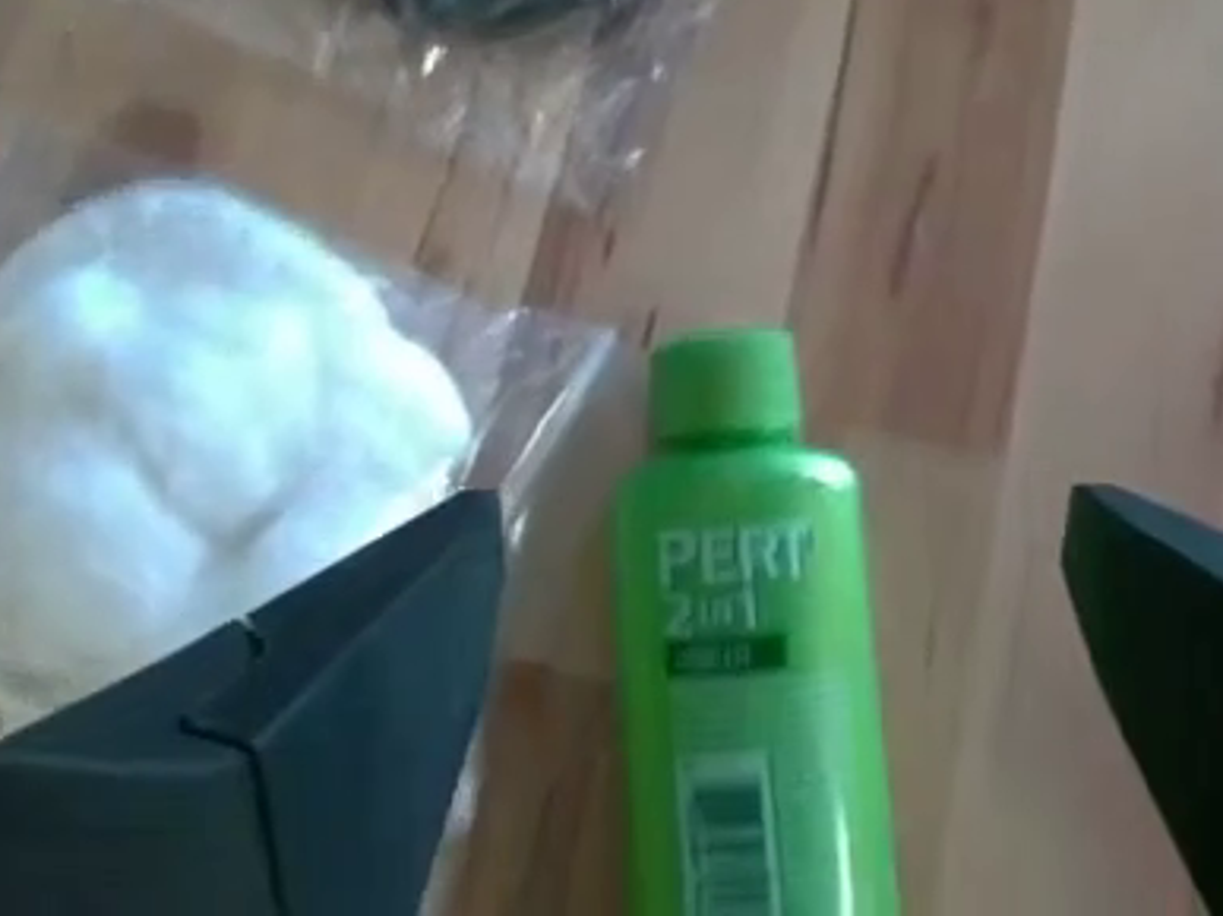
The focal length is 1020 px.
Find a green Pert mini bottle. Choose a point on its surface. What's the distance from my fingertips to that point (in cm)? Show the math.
Where the fingertips would meet: pixel (804, 518), depth ≈ 10.9 cm
Green Pert mini bottle: pixel (744, 636), depth ≈ 13.7 cm
Ahead = object depth − fingertip depth = 13.7 − 10.9 = 2.8 cm
Right of the fingertips ≈ -0.5 cm
Down from the fingertips ≈ 2.1 cm
Distance = √(ahead² + right² + down²) = √(2.8² + (-0.5)² + 2.1²) = 3.5 cm
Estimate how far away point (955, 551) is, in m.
0.172
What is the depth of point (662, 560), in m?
0.141
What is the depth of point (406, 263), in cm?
16.5
